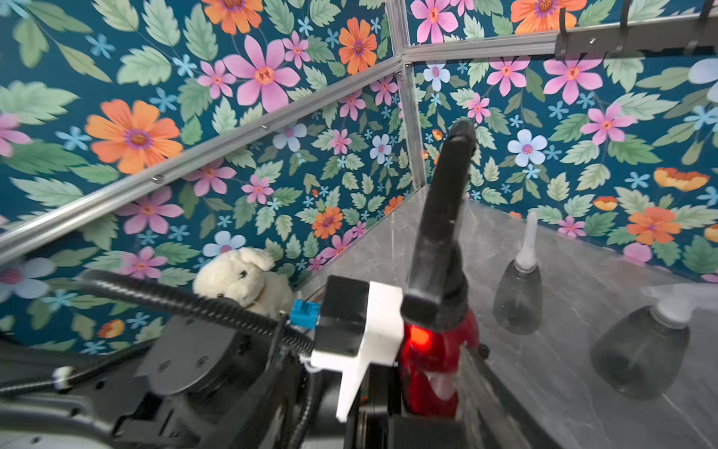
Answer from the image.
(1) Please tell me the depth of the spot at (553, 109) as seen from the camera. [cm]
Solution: 51.2 cm
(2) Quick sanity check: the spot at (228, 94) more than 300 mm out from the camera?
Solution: yep
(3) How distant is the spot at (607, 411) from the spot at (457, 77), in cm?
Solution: 66.4 cm
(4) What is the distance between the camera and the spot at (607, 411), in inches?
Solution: 14.7 in
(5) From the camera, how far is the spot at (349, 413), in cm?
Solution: 15.3 cm
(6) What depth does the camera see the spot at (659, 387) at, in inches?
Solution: 13.8 in
